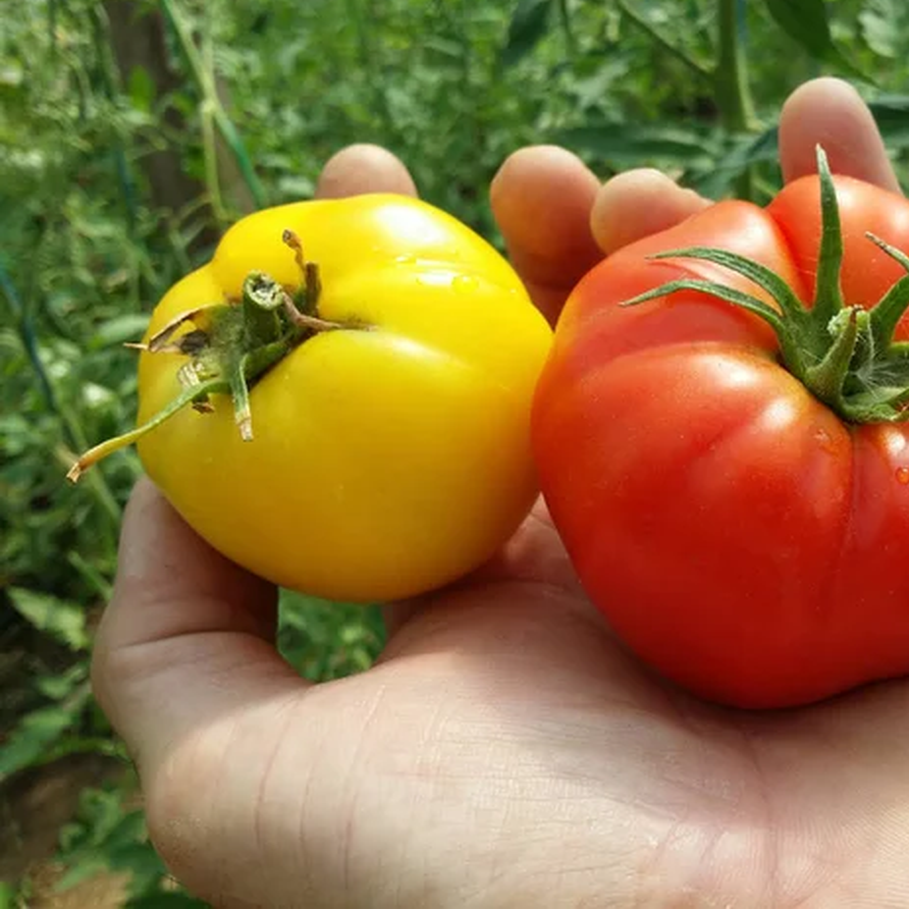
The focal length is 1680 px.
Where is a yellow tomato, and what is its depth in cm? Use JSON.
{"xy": [358, 403], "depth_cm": 28.2}
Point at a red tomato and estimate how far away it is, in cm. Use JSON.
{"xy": [788, 476], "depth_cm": 25.8}
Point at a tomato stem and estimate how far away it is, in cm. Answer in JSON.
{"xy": [851, 332], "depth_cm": 25.3}
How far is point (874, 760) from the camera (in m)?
0.275
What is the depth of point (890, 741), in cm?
27.9
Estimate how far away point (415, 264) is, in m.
0.300
